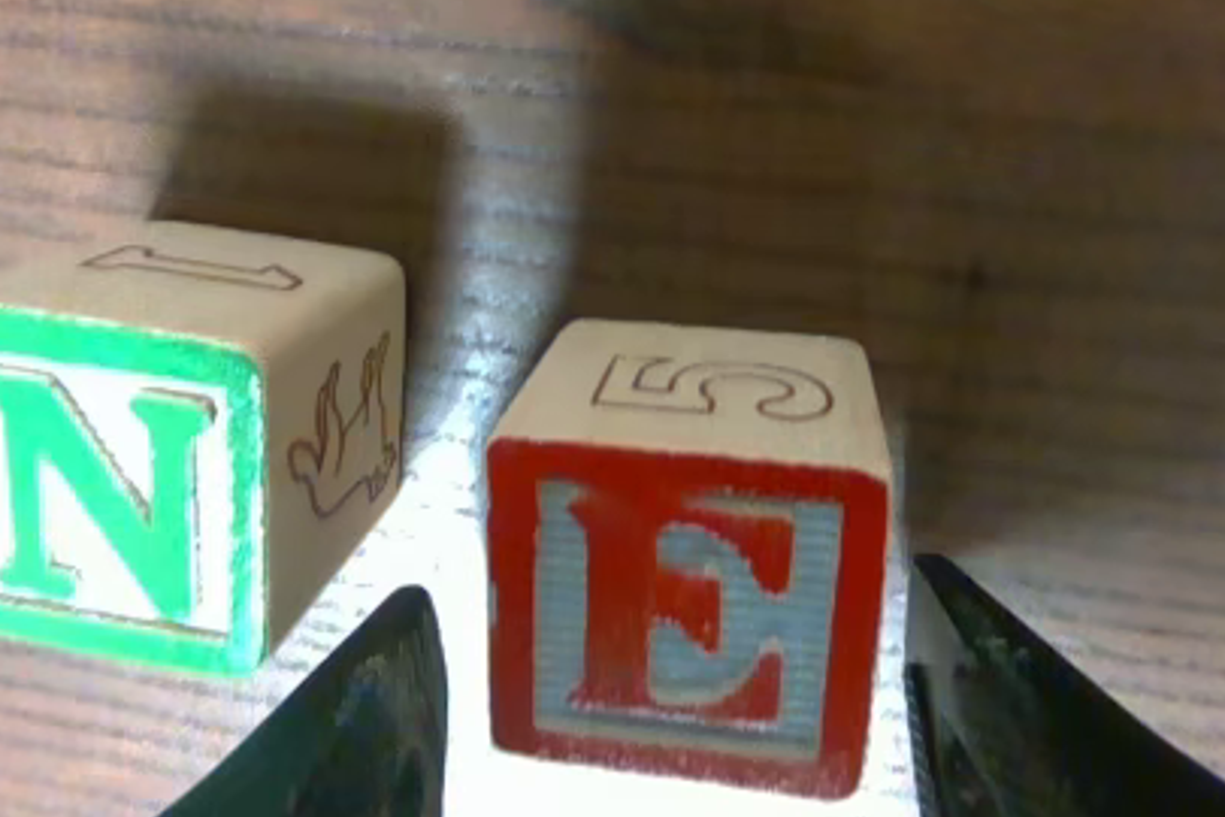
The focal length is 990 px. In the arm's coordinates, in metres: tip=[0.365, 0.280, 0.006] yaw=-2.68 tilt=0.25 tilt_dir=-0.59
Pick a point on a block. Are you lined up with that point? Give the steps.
Block: at (155, 376)
Where the gripper would land: (644, 658)
Error right in the picture ≈ -0.035 m
Error up in the picture ≈ 0.032 m
Picture right, in the arm's axes = (cos(yaw), sin(yaw)) = (cos(-2.68), sin(-2.68)) = (-0.895, -0.445)
Picture up, in the arm's axes = (-sin(yaw), cos(yaw)) = (0.445, -0.895)
Move = error right × picture right + error up × picture up = -0.035 × (-0.895, -0.445) + 0.032 × (0.445, -0.895) = (0.046, -0.013) m
Target = tip + move = (0.365, 0.280) + (0.046, -0.013) = (0.411, 0.267) m
Length of the move = √(0.046² + (-0.013)²) = 0.048 m
Lined up (within 0.02 m)? 0.048 ≥ 0.02, so no
